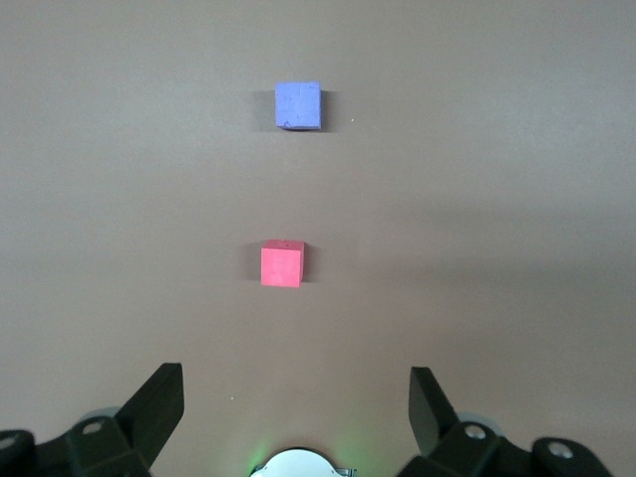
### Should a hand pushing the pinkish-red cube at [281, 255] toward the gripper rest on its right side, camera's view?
no

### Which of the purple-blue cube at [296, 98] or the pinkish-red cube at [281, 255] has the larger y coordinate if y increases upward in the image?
the purple-blue cube

